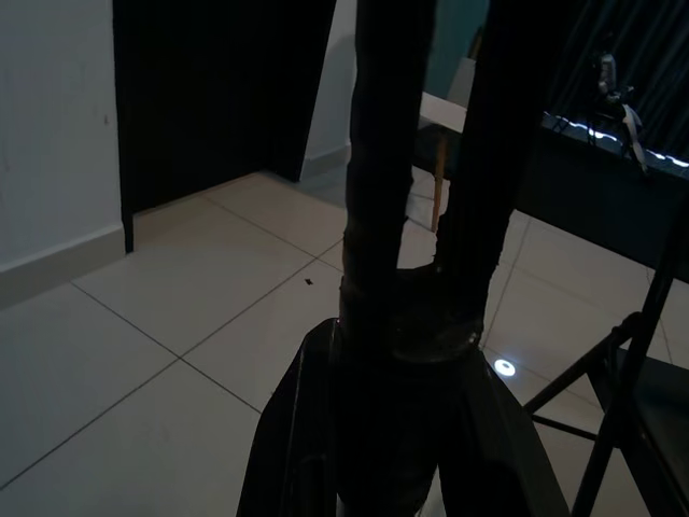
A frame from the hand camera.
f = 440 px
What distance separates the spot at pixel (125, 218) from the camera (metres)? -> Approx. 1.059 m
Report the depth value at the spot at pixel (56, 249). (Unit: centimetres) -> Approx. 94.8 cm
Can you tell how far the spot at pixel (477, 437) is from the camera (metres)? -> Approx. 0.066 m
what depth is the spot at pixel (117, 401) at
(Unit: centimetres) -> Approx. 83.2 cm
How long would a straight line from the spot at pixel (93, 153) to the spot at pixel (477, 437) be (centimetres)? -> Approx. 107.1 cm
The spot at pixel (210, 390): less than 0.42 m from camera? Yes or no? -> No
